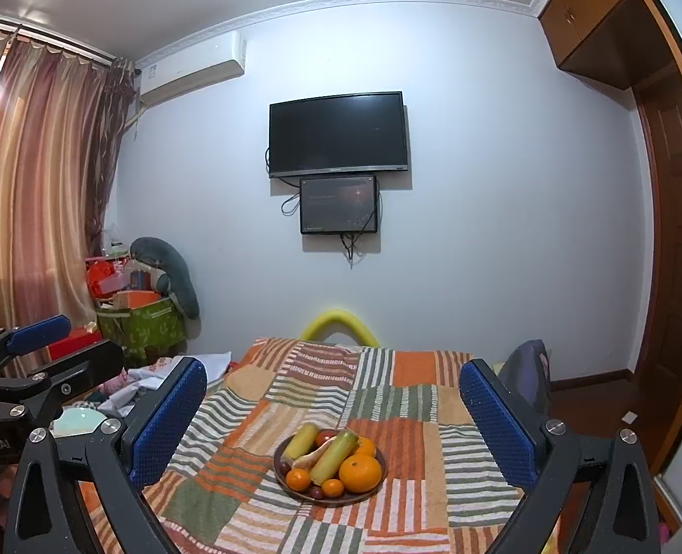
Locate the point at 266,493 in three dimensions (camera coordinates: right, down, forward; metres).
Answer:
(-0.115, 0.344, 0.382)

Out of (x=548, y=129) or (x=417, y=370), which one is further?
(x=548, y=129)

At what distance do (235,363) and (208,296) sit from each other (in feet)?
2.620

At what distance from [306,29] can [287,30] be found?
0.128 meters

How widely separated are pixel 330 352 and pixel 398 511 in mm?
561

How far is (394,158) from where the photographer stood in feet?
4.603

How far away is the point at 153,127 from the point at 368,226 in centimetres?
170.3

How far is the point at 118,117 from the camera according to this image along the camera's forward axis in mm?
1581

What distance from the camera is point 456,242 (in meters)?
1.480

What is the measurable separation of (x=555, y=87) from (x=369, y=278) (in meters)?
1.677

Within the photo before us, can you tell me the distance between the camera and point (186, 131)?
5.395 ft

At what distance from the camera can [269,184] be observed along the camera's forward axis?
5.259ft

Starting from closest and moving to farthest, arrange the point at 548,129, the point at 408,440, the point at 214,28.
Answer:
the point at 408,440 → the point at 548,129 → the point at 214,28

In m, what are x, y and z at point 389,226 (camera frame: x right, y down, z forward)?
(0.247, -0.255, 1.529)

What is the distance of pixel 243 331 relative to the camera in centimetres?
175.6

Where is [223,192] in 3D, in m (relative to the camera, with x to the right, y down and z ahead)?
(-0.689, -0.500, 1.655)

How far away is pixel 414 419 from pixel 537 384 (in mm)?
1076

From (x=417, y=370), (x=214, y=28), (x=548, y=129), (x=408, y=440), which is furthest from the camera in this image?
(x=214, y=28)

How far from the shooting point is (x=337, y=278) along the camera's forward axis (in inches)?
63.58

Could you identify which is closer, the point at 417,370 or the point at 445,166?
the point at 417,370

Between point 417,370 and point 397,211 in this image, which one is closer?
point 417,370

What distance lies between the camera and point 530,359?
4.226 feet

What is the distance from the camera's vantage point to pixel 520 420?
7.0cm
